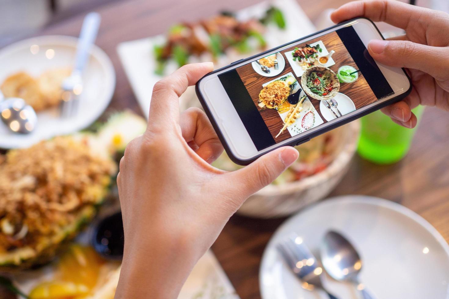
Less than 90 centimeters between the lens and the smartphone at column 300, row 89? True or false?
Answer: True.
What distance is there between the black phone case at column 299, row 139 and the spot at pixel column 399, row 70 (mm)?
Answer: 98 millimeters.
